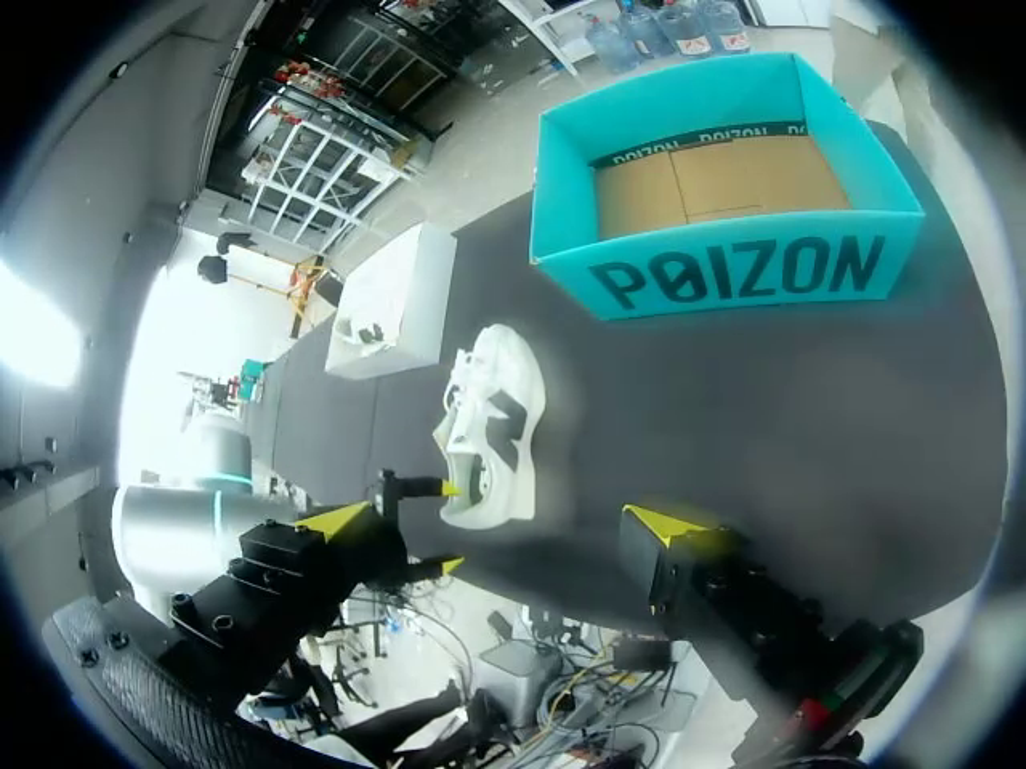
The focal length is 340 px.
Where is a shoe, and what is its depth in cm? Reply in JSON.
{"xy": [492, 399], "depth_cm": 42.5}
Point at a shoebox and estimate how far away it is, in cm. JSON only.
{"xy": [714, 183], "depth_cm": 33.9}
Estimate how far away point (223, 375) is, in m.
3.26
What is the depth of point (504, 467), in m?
0.41
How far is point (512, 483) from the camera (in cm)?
41.2
